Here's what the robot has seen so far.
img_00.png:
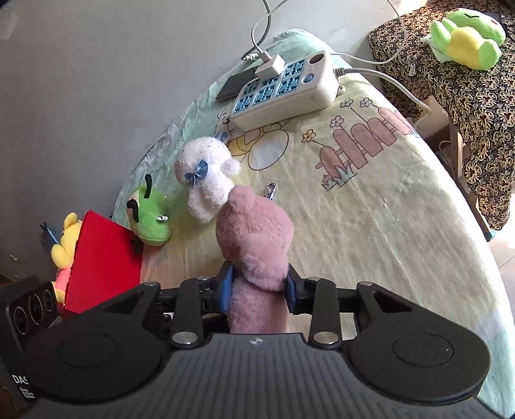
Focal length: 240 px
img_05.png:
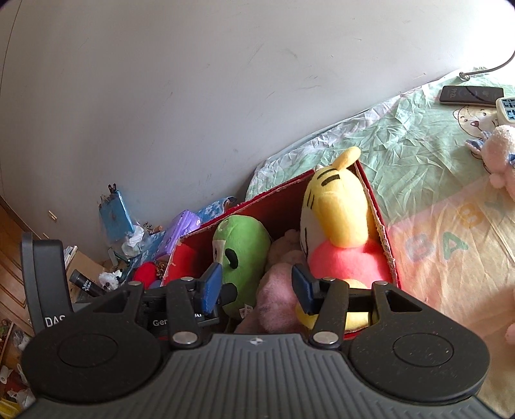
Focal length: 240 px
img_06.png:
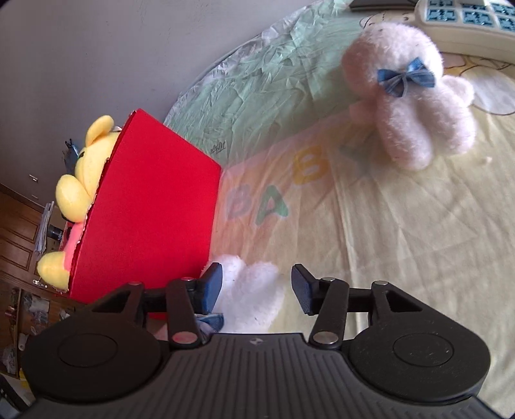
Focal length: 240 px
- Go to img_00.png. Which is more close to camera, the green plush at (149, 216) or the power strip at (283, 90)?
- the power strip
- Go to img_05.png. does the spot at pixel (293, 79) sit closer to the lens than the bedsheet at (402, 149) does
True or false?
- false
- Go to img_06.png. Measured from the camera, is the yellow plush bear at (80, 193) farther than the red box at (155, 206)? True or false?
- false
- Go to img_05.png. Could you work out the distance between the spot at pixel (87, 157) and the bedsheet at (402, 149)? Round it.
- 108 cm
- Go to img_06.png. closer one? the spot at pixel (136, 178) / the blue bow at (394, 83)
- the blue bow at (394, 83)
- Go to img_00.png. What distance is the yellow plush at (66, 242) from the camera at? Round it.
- 30 cm
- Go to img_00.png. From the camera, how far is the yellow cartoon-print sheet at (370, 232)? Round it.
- 17 cm
